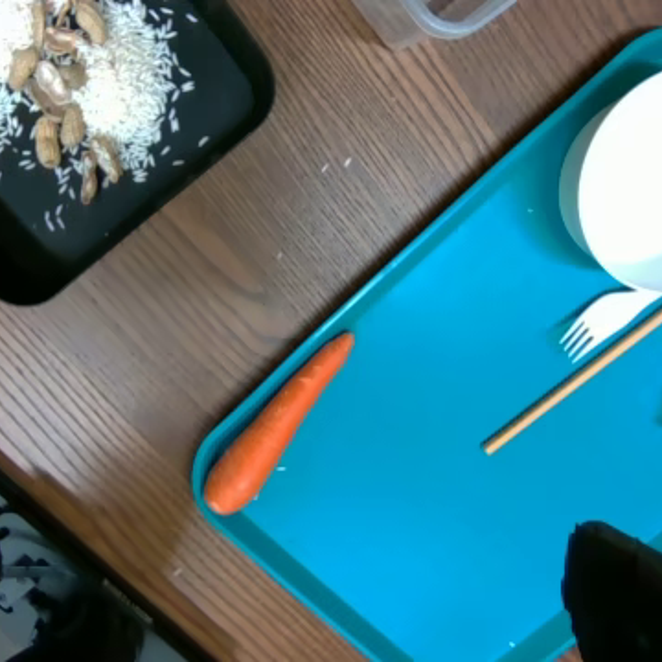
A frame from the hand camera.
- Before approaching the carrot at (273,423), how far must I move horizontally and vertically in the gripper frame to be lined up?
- left by 0.6 centimetres and down by 13.4 centimetres
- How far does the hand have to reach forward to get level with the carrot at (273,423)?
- approximately 22.7 centimetres
